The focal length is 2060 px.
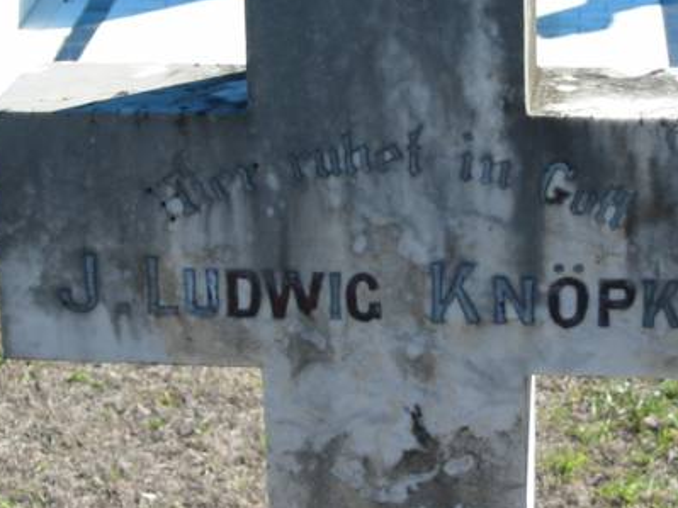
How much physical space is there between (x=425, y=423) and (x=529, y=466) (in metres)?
0.20

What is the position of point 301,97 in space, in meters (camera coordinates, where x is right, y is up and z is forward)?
(-0.06, 0.25, 3.25)

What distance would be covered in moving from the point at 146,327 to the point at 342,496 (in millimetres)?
444

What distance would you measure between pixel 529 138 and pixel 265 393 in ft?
2.19

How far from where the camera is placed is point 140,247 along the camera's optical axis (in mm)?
3405

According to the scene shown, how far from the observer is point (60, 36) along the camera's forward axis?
8.70m

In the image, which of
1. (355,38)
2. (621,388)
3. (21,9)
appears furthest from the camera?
(21,9)

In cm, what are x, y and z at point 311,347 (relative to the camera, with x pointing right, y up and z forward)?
(-5, -16, 344)

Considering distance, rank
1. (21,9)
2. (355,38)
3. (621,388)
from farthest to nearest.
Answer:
(21,9), (621,388), (355,38)

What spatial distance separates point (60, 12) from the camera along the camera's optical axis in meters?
9.00

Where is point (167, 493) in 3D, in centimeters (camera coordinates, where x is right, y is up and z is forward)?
(-42, -59, 506)

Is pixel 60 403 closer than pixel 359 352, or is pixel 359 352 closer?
pixel 359 352

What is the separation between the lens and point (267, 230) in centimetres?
335

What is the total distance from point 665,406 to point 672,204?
7.24 ft

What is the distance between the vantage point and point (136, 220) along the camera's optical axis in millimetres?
3383

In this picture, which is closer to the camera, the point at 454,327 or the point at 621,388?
the point at 454,327

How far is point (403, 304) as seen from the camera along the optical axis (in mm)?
3356

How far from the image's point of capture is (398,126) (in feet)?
10.6

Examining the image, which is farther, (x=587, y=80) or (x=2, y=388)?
(x=2, y=388)

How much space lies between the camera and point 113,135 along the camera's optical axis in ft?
11.0

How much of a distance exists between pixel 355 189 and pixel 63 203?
491 mm

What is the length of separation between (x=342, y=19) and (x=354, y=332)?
55 cm

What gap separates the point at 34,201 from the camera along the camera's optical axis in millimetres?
3411
